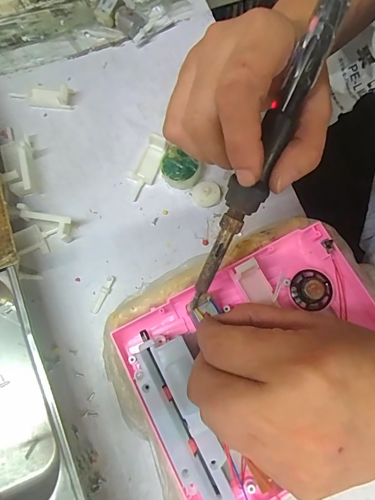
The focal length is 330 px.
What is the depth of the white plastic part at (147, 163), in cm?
28.4
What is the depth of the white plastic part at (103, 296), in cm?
26.2
